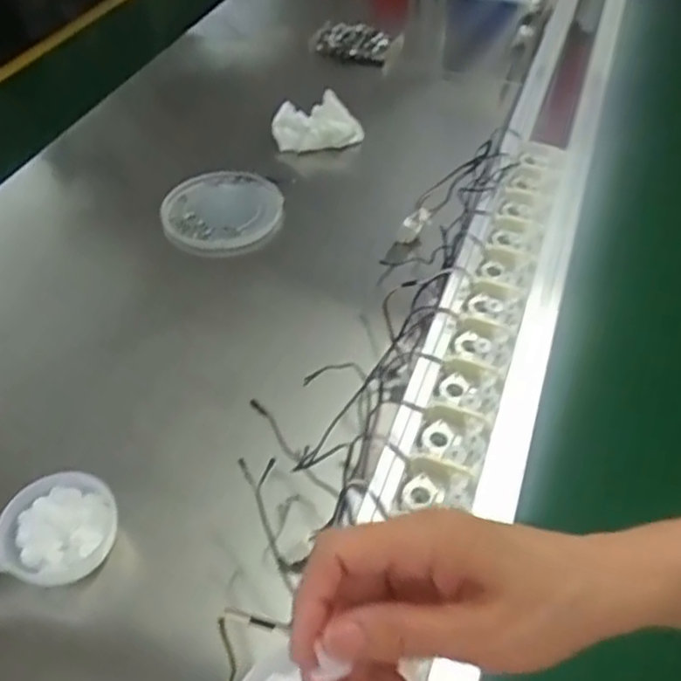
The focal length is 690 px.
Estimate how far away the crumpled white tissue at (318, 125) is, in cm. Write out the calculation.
Edges: (271, 129), (363, 129)
Physical size ~ 14.7 cm
Size in pixels = 363 - 271 = 92 px
Distance = focal length * physical size / size in pixels = 690 * 14.7 / 92 = 110.2 cm
